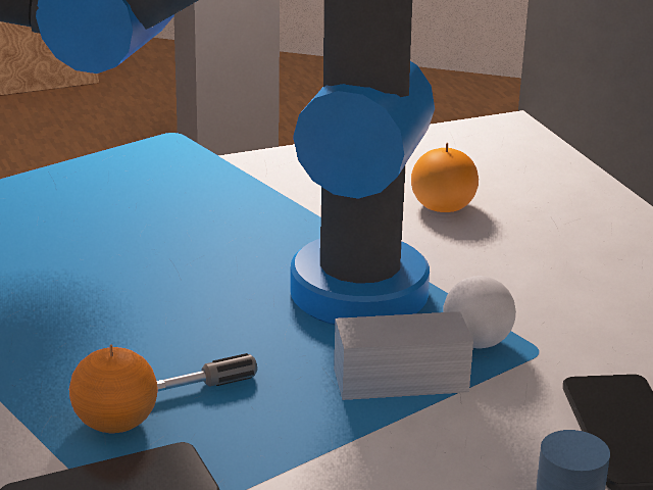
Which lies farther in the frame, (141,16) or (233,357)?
(141,16)

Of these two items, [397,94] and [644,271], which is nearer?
[397,94]

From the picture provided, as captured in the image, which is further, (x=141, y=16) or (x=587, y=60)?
(x=587, y=60)

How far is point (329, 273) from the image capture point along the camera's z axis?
1372mm

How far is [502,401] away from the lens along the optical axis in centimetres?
125.3

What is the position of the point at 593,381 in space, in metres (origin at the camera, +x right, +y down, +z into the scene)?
(0.236, 0.121, 1.270)

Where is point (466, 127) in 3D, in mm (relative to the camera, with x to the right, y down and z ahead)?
(175, -147, 1784)

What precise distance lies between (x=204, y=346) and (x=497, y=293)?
0.894 feet

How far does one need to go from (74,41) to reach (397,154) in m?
0.358

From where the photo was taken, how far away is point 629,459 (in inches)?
46.01

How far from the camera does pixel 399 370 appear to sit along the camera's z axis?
1.242m

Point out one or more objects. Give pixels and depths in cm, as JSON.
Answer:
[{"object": "block", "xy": [402, 355], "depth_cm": 123.6}, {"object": "phone", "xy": [631, 432], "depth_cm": 120.3}, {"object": "ball", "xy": [483, 308], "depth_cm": 128.8}, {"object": "screwdriver", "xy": [215, 373], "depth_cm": 125.1}]

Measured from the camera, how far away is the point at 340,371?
1252mm

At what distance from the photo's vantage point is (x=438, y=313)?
50.32 inches

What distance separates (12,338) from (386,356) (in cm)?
35.4

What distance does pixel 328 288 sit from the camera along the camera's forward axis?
1.350 m

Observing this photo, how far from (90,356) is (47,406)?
0.078 meters

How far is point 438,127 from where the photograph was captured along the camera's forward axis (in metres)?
1.782
